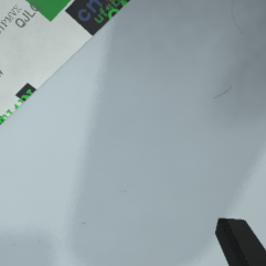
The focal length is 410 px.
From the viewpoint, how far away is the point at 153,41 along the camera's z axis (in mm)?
139

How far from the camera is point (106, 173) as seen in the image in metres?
0.176

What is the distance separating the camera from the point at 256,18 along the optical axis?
0.140m

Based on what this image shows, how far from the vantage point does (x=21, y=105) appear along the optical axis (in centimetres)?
14.7

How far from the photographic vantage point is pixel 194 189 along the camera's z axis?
19.0cm

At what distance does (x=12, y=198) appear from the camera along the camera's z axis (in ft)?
0.583

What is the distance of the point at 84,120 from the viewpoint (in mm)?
156

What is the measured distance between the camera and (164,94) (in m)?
0.153
